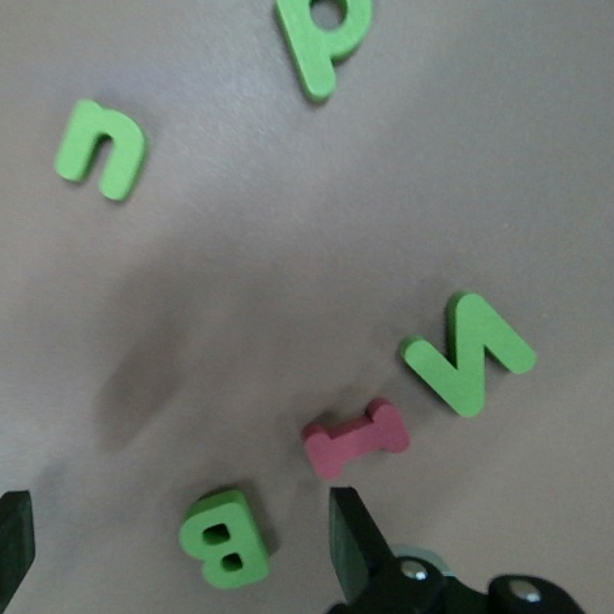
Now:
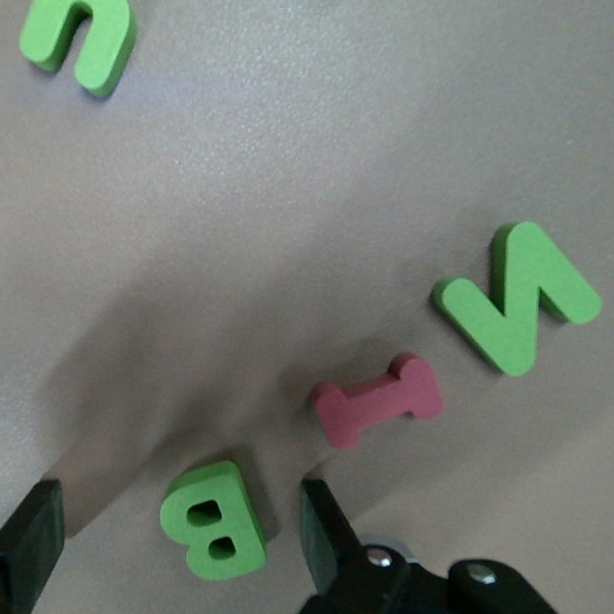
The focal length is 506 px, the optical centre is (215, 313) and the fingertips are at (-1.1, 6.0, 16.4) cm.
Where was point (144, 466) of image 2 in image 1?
[166, 493]
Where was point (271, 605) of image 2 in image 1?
[274, 609]
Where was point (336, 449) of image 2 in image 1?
[324, 479]
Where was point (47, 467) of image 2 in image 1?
[78, 484]
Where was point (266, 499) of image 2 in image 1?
[267, 522]
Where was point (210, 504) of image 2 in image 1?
[221, 527]
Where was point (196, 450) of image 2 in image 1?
[208, 480]
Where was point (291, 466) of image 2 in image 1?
[287, 494]
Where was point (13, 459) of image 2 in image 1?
[45, 471]
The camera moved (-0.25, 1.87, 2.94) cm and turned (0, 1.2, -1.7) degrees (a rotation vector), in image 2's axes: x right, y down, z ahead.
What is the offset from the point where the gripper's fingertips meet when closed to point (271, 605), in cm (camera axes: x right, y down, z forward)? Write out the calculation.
Same point in image 1: (274, 609)
Lens distortion: small
With the camera's turn undone = (274, 609) rotated by (0, -1.2, 1.7) degrees = (255, 610)
Disparity in x = 255 - 271 = -16 px
Pixels from centre = 255 - 215 = 40 px
Depth = (focal length * move right - pixels from centre * move ahead) / disparity = (506 * (-0.25) - 40 * 2.94) / (-16) = (-126.5 - 117.6) / (-16) = -244.1 / (-16) = 15.3 cm
Right of the camera = (x - centre x) * depth / focal length = (271 - 215) * 15.3 / 506 = 1.7 cm
Down from the camera = (y - centre y) * depth / focal length = (605 - 313) * 15.3 / 506 = 8.8 cm
From the fingertips = (right, down, depth) - fingertips = (1.7, 8.8, 15.3) - (-1.1, 6.0, 16.4) = (2.8, 2.8, -1.1) cm
If I closed now, would that point be between the fingertips? no
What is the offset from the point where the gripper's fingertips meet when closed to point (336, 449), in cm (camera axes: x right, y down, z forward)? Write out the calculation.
Same point in image 1: (324, 479)
Lens distortion: small
With the camera's turn undone = (324, 479) rotated by (0, -1.2, 1.7) degrees = (308, 481)
Disparity in y = 481 - 449 = 32 px
Pixels from centre = 481 - 313 = 168 px
Depth = (focal length * move down - pixels from centre * move ahead) / disparity = (506 * 1.87 - 168 * 2.94) / 32 = (946.22 - 493.92) / 32 = 452.3 / 32 = 14.1 cm
Right of the camera = (x - centre x) * depth / focal length = (336 - 215) * 14.1 / 506 = 3.4 cm
Down from the camera = (y - centre y) * depth / focal length = (449 - 313) * 14.1 / 506 = 3.8 cm
From the fingertips = (right, down, depth) - fingertips = (3.4, 3.8, 14.1) - (-1.1, 6.0, 16.4) = (4.5, -2.2, -2.3) cm
If I closed now, would that point be between the fingertips? no
